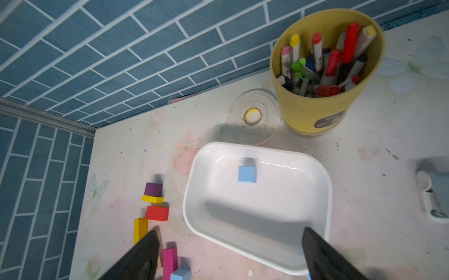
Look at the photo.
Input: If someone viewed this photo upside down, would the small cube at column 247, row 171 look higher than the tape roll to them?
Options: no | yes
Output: yes
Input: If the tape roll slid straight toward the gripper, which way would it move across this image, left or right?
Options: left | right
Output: left
